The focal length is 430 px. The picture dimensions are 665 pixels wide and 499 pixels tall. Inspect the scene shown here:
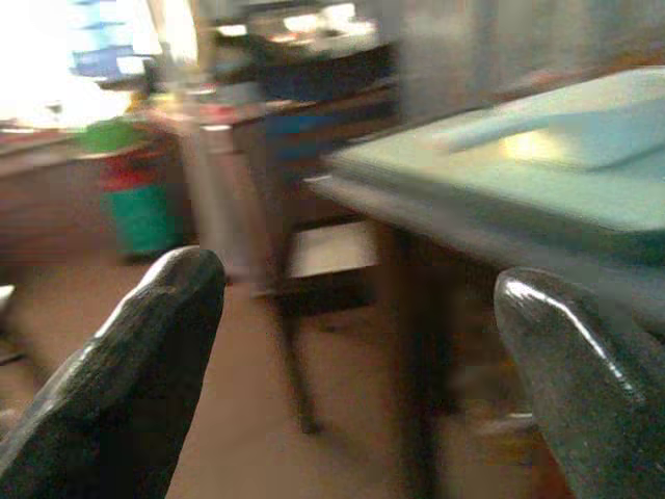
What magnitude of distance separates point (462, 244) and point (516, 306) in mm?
252

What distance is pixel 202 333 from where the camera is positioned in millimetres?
84

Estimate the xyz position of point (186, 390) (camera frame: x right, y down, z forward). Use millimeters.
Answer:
(-27, 26, 78)

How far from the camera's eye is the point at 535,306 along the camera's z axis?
0.281ft

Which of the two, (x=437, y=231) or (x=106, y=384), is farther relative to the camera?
(x=437, y=231)

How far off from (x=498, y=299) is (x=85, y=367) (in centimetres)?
8.6

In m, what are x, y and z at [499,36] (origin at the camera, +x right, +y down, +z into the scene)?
(0.357, -0.462, 0.914)

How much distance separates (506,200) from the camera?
340 mm

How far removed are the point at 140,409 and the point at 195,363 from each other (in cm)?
1.8

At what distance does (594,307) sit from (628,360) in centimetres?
1.3

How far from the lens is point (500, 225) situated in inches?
13.56

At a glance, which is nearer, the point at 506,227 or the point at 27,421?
the point at 27,421

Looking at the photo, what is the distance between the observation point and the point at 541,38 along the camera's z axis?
873 millimetres

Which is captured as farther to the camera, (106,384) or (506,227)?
(506,227)

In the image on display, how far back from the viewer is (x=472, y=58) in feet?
3.172

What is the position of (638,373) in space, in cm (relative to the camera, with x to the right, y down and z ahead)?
(4.5, 1.8, 6.2)

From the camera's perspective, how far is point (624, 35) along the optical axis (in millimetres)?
810

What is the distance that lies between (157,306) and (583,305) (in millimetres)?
75

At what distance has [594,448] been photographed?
0.067 m

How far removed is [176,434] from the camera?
0.075 m
